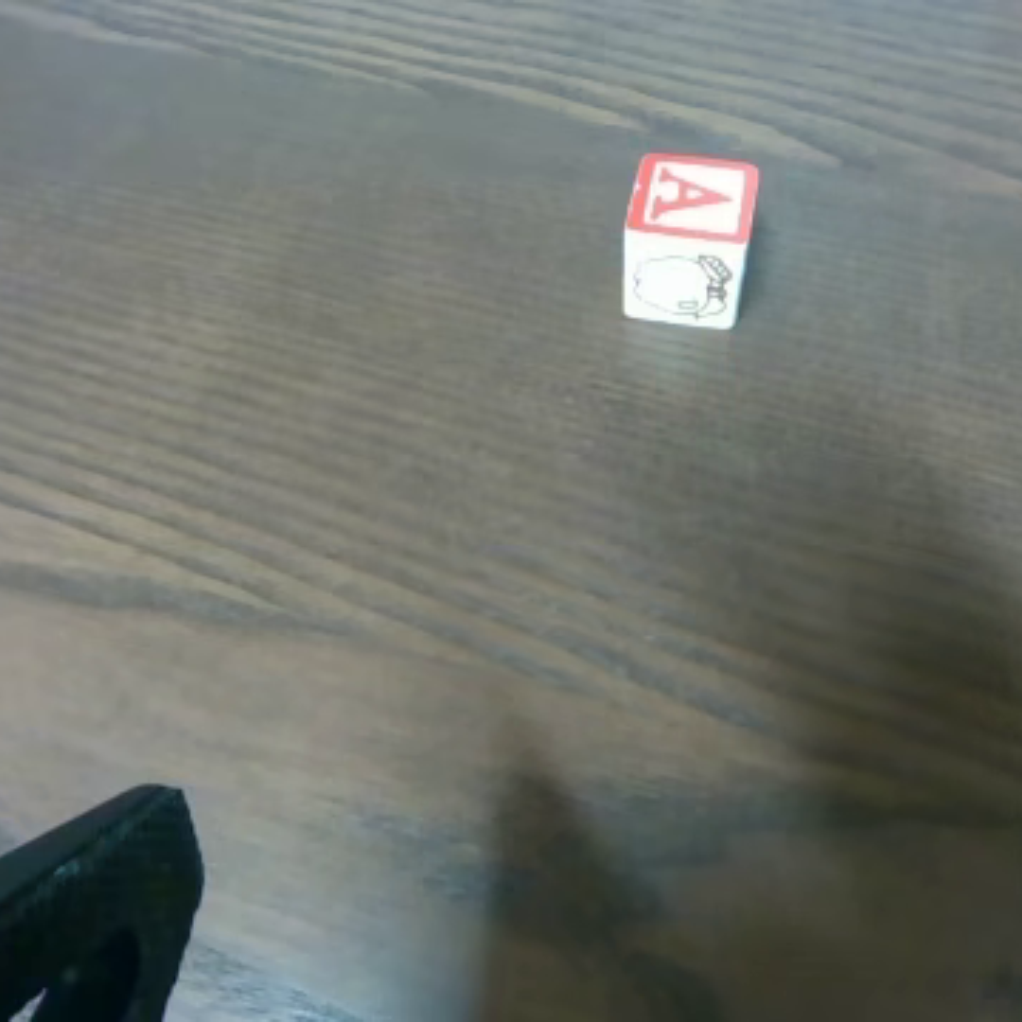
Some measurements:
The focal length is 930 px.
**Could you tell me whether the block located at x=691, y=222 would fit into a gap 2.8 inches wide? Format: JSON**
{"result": true}

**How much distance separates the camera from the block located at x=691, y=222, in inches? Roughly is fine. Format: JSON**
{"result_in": 9}

